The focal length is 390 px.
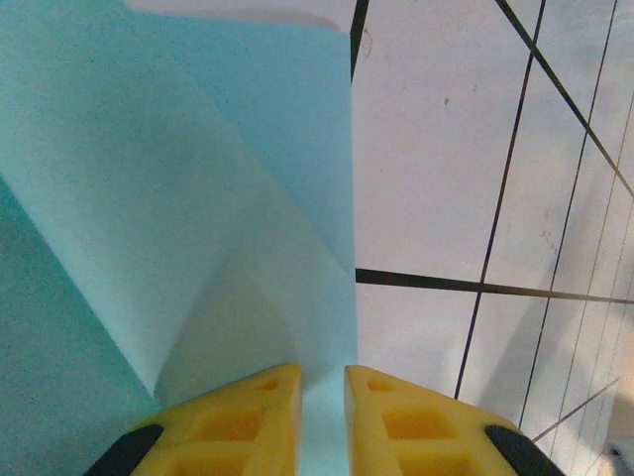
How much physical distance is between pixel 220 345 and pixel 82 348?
0.081 feet

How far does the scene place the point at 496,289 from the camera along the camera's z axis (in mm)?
174

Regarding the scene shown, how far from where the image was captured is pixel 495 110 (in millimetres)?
145

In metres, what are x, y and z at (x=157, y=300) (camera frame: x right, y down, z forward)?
(-0.028, 0.011, 0.068)

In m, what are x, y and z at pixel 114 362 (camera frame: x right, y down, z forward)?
(-0.034, 0.020, 0.065)

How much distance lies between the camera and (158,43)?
0.201 ft

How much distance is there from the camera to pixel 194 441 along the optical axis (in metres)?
0.060

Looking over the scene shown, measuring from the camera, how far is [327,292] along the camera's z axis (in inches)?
3.78

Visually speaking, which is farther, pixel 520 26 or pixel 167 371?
pixel 520 26

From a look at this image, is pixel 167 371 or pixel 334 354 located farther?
pixel 334 354

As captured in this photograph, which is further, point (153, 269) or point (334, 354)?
point (334, 354)

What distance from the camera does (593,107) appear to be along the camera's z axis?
231 millimetres

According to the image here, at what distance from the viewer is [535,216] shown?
19.2 centimetres

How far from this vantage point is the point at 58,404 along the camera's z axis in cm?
6.1

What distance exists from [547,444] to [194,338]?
32.5 centimetres

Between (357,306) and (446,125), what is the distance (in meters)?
0.064

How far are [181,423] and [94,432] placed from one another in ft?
0.049

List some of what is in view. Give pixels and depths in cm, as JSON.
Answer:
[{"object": "creased paper", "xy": [198, 198], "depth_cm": 7.0}]
